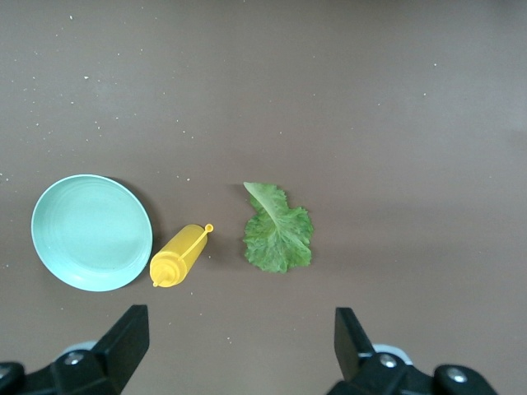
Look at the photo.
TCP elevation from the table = 36.9cm.
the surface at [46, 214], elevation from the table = 1.7cm.
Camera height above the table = 52.0cm.
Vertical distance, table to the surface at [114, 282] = 1.8cm.
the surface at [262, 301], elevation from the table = 0.0cm.
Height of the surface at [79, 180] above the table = 1.7cm.
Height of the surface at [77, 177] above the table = 2.4cm.
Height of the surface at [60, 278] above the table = 2.6cm.
